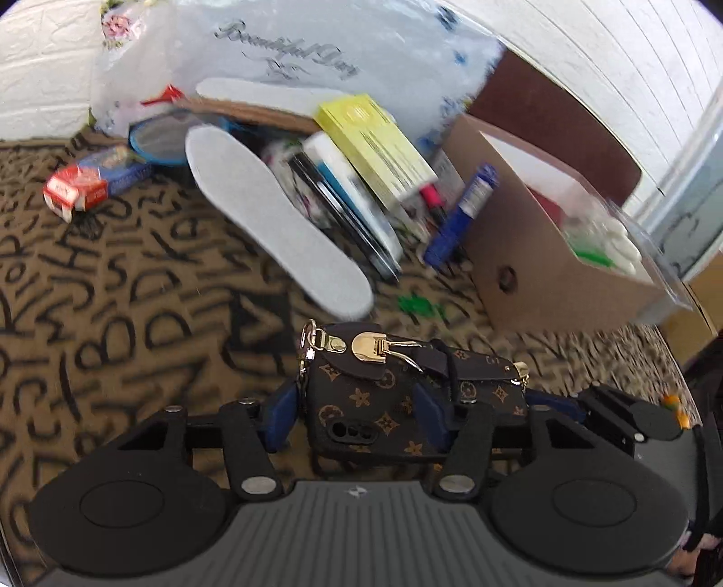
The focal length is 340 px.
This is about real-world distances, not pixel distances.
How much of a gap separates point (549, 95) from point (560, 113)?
0.136 ft

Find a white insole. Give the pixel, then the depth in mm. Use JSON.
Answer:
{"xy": [271, 221], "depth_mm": 241}

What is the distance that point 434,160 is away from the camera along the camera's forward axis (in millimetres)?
425

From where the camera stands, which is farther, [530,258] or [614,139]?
[614,139]

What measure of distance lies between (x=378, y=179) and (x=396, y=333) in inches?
5.35

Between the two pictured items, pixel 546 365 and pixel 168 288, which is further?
pixel 546 365

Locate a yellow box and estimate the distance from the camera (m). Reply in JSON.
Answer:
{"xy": [375, 149], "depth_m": 0.286}

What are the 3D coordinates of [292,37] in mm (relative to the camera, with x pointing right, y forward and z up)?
(-70, 275, 294)

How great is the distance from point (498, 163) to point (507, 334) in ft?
0.585

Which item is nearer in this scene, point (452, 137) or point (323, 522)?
point (323, 522)

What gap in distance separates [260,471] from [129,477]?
30mm

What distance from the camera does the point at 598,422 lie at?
15.0 centimetres

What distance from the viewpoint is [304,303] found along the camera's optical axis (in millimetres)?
245

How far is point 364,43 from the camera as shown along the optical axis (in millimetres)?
293

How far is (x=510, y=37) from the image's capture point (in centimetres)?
31.6

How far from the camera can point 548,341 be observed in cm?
33.7

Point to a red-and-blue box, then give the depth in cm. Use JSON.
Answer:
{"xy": [91, 185], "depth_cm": 20.2}

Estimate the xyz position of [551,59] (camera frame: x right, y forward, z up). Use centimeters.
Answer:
(29.8, 34.2, 37.7)

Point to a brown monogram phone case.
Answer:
(362, 407)

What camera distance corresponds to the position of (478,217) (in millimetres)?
342

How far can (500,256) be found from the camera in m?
0.311

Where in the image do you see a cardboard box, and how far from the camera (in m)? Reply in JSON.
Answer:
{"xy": [542, 244], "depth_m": 0.260}
